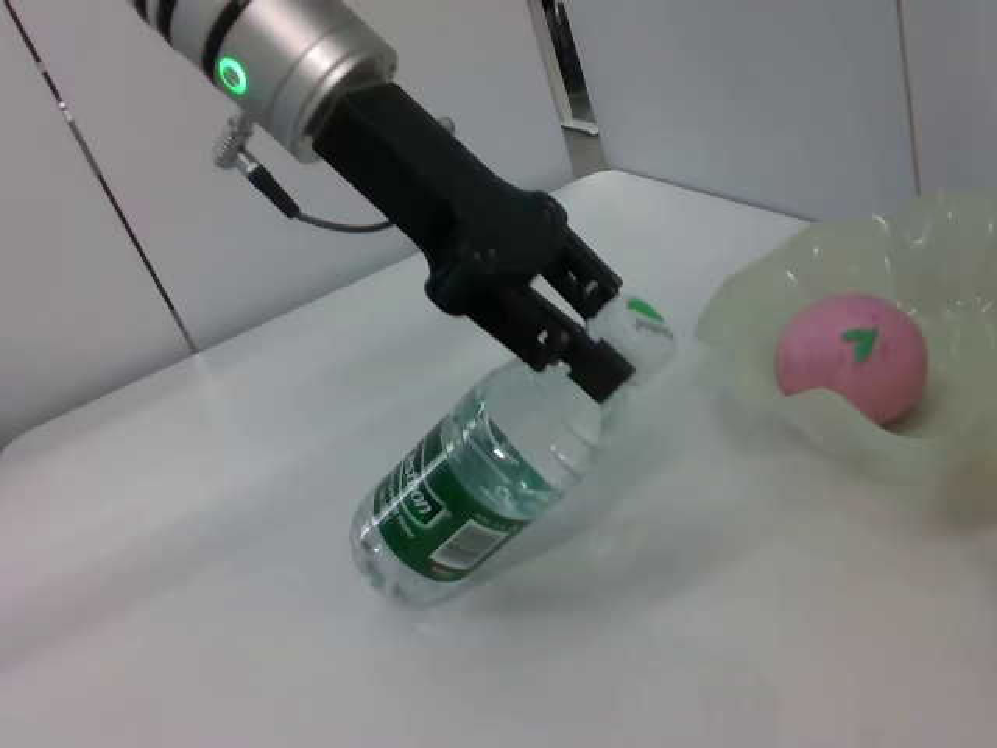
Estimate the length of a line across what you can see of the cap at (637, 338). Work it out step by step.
Actual size ≈ 3.4 cm
Edges: (606, 304), (662, 365)
Apparent size = √((662 - 606)² + (365 - 304)²) = 83 px
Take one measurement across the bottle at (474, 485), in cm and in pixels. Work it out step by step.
Actual size ≈ 17.8 cm
Edges: (374, 586), (651, 308)
Apparent size = √((651 - 374)² + (586 - 308)²) = 392 px
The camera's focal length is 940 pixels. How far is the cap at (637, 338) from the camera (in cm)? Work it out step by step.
Distance = focal length · actual size / apparent size = 940 · 3.4 / 83 = 38.5 cm
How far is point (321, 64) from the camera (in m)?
0.355
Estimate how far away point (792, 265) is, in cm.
53.5
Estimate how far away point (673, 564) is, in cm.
42.4
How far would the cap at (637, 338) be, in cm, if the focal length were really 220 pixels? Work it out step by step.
Distance = focal length · actual size / apparent size = 220 · 3.4 / 83 = 9.0 cm
